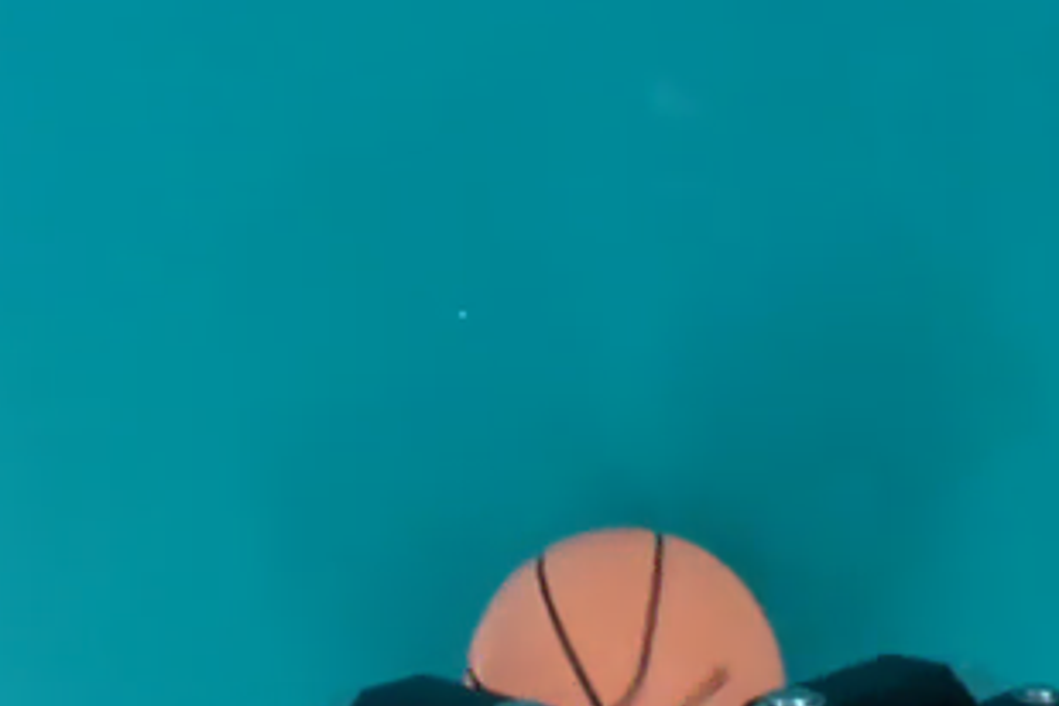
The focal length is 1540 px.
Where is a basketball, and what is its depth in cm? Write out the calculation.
Location: (625, 635)
Edges: (477, 630), (764, 623)
Span in pixels = √((764 - 477)² + (630 - 623)²) = 287 px
Real span ≈ 5.2 cm
Depth = focal length · real span / span in pixels = 1540 · 5.2 / 287 = 27.9 cm
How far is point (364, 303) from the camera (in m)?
0.32
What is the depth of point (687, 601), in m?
0.27
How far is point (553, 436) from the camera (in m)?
0.32
